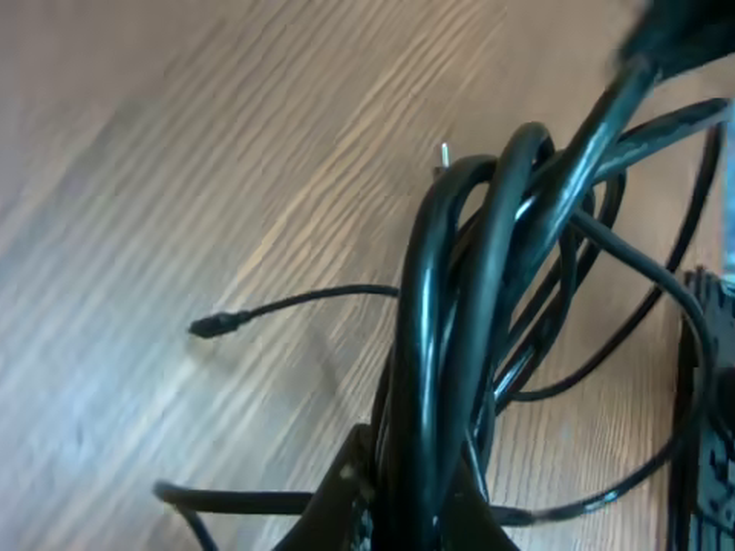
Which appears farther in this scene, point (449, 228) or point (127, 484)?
point (127, 484)

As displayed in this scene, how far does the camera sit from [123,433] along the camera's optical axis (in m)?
0.26

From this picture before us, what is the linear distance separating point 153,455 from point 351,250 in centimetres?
17.0

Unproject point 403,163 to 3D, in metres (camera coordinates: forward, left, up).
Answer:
(0.397, -0.030, 0.090)

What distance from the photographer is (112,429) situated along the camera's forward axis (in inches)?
10.02

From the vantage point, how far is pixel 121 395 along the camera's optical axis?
262 millimetres

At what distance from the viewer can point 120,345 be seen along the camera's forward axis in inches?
10.64

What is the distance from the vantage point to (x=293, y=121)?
0.37 metres

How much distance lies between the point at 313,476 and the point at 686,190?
0.54 m

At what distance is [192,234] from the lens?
308 millimetres

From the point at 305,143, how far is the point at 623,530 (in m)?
0.37

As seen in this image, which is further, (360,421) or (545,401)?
(545,401)

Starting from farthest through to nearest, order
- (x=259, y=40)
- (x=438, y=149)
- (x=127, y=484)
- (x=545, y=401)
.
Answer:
1. (x=438, y=149)
2. (x=259, y=40)
3. (x=545, y=401)
4. (x=127, y=484)

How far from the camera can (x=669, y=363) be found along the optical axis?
17.05 inches

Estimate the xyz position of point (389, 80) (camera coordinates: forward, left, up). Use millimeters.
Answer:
(428, -20, 168)

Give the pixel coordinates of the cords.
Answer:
(454, 291)

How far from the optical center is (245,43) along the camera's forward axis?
38.1cm

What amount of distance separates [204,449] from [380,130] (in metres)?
0.27
